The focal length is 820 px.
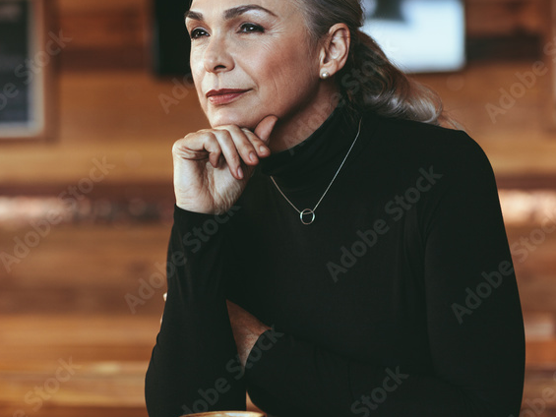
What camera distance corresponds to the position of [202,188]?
4.30ft

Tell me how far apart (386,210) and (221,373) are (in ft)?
1.22

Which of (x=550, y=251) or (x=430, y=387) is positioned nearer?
(x=430, y=387)

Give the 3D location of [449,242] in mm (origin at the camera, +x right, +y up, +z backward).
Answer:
(261, -52, -1255)

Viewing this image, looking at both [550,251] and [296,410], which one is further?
[550,251]

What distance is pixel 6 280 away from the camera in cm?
369

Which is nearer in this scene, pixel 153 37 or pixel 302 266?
pixel 302 266

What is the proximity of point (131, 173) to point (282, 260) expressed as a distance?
7.72 feet

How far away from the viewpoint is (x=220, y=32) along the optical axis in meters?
1.35

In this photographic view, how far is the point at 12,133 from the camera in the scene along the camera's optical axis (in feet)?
12.0

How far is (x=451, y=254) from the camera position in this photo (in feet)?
4.09

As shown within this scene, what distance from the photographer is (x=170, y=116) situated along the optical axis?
364 cm

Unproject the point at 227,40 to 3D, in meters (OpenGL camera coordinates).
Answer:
(-0.08, 0.27, -1.35)

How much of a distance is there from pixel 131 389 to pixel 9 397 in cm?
39

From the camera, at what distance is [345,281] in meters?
1.35

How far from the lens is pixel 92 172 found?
367 centimetres

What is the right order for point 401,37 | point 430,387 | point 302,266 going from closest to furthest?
point 430,387 → point 302,266 → point 401,37

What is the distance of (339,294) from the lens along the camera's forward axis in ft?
4.43

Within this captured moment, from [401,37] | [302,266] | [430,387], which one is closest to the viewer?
[430,387]

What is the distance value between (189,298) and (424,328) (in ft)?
1.26

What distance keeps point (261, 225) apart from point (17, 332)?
2433mm

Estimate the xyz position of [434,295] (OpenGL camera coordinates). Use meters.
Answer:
(0.24, -0.13, -1.24)

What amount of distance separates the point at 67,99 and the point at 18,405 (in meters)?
1.34
